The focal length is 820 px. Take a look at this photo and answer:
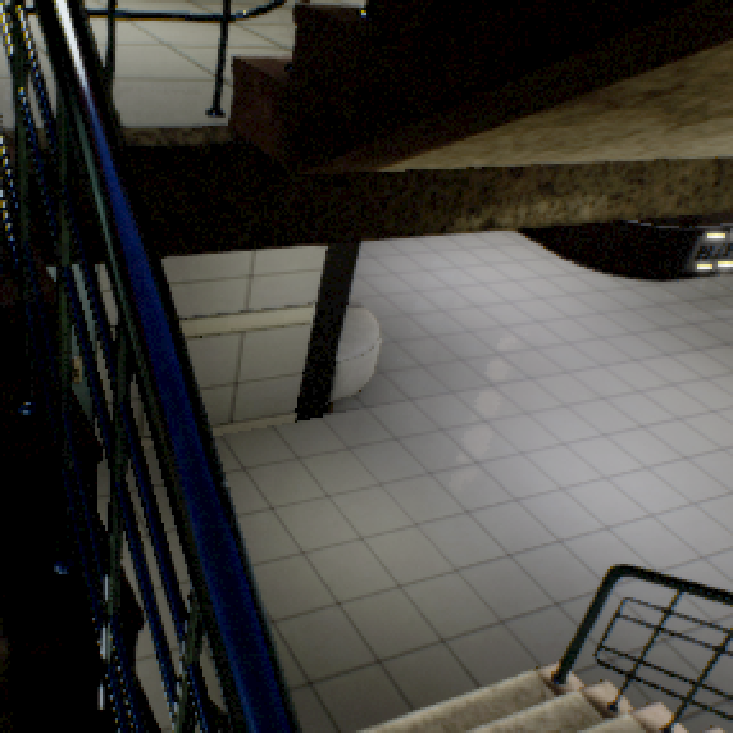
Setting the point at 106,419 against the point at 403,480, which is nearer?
the point at 106,419

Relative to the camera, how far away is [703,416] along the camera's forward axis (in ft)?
29.1

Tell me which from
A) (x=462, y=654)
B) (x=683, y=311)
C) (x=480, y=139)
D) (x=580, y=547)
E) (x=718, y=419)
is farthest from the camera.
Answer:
(x=683, y=311)

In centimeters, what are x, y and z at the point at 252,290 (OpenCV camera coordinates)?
(-92, -58, 630)

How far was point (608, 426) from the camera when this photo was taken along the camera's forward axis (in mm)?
8312

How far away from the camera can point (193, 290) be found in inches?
236

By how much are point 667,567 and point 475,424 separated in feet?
6.56

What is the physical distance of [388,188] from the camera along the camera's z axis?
2.43m

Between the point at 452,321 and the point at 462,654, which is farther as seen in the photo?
the point at 452,321

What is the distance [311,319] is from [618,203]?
3.92 metres

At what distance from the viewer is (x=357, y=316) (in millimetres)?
7885

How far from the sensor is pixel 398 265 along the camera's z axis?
424 inches

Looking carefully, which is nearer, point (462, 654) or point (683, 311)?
point (462, 654)

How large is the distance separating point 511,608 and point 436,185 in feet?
13.4

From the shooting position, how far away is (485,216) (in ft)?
8.88

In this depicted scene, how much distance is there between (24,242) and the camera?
1.36 m

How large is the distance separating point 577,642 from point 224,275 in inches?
134

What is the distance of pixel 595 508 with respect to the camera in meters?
7.12

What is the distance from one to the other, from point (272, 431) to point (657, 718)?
3.60 metres

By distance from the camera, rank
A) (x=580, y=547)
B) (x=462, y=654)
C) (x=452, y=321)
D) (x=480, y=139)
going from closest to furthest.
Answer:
(x=480, y=139), (x=462, y=654), (x=580, y=547), (x=452, y=321)

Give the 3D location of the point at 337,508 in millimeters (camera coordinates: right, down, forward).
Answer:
(-275, 1112, 6381)

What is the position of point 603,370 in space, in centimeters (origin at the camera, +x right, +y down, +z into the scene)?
(240, 6, 932)

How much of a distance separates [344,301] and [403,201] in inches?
172
